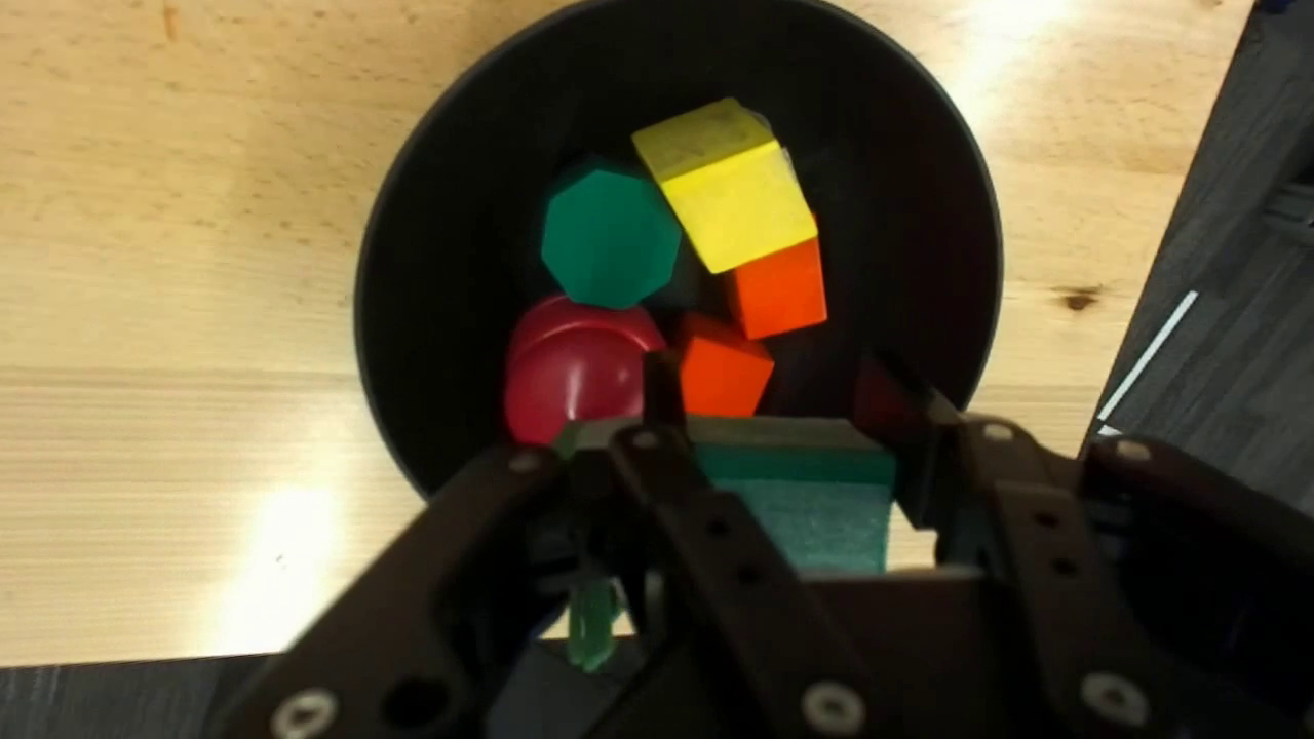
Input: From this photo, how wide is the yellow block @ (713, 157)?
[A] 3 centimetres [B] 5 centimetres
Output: [A] 3 centimetres
